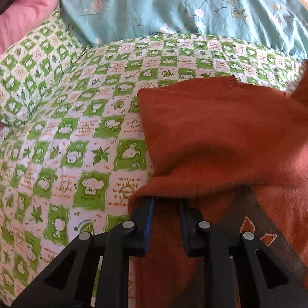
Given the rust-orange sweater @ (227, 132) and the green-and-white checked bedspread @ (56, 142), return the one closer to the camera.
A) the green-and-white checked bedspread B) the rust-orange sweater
B) the rust-orange sweater
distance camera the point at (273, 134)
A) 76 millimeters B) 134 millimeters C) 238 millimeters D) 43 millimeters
B) 134 millimeters
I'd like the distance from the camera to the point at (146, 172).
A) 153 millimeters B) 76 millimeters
A) 153 millimeters
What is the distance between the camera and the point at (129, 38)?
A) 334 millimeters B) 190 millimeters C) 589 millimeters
A) 334 millimeters
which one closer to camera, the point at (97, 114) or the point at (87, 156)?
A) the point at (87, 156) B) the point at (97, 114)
A) the point at (87, 156)
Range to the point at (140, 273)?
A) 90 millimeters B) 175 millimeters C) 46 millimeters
A) 90 millimeters
